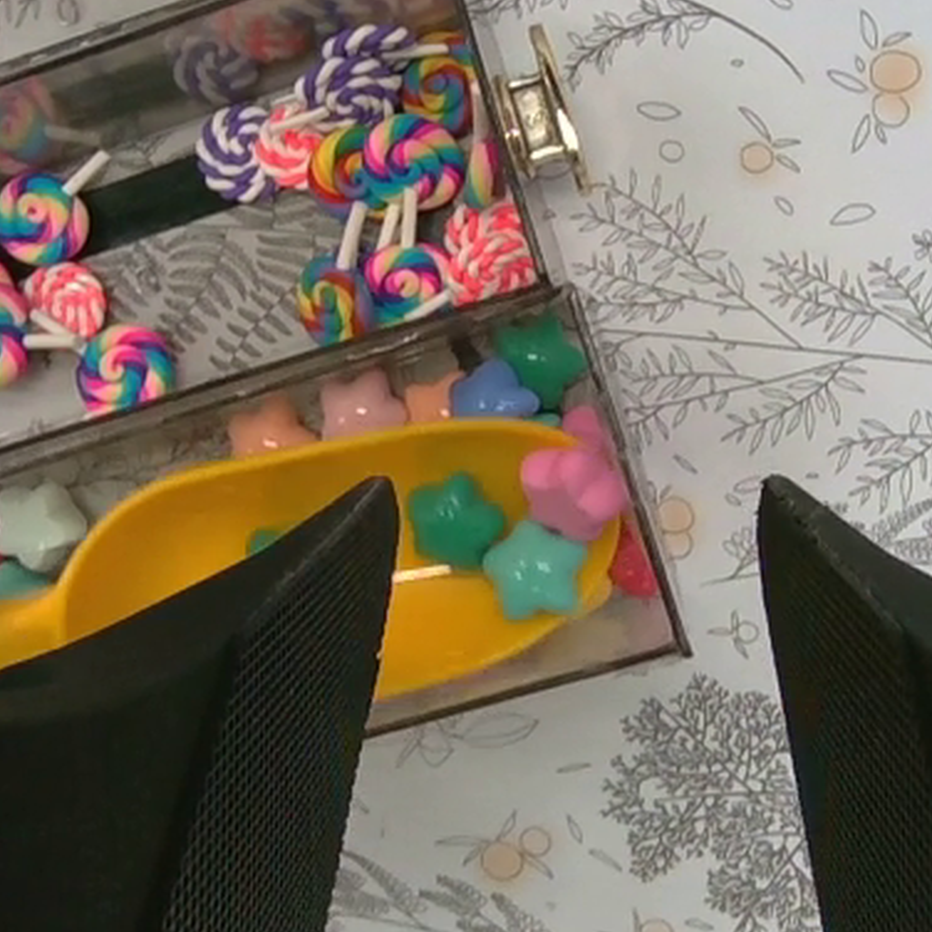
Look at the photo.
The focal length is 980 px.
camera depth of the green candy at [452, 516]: 22.5 centimeters
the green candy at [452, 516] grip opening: 2.1 centimeters
